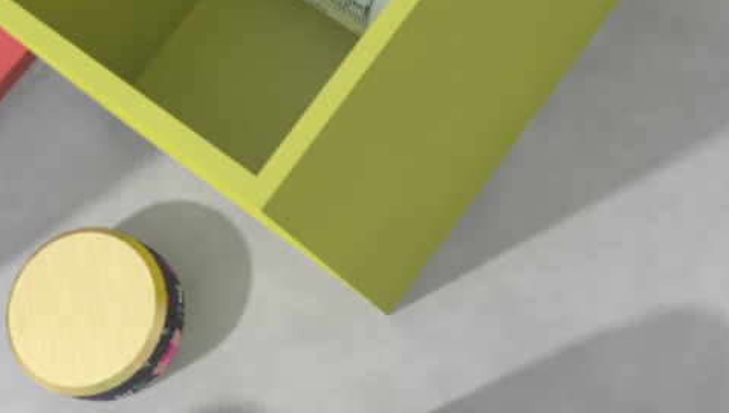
Give me the range from the camera to the spot at (246, 84). (Unit: cm) 70.4 centimetres
Give me the range from the camera to the can at (95, 315). (Unit: cm) 65.5 centimetres
Give me the range from the camera to the spot at (95, 317). (Unit: cm) 65.5 centimetres
